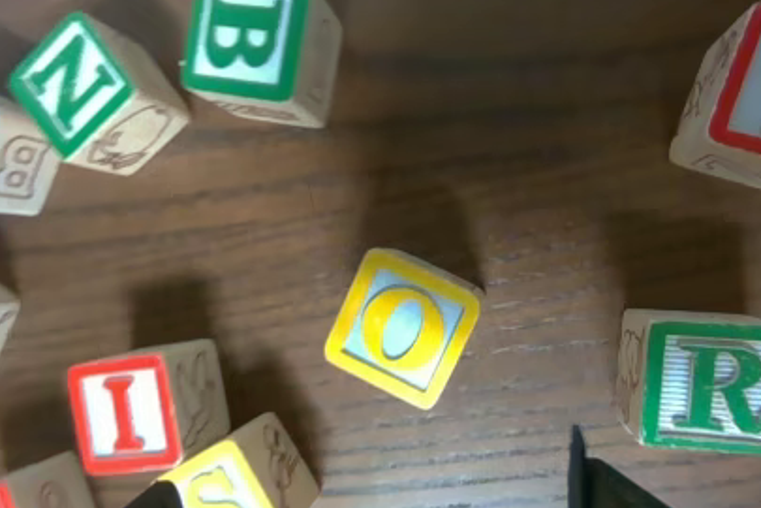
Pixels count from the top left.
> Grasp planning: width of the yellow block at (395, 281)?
0.029 meters
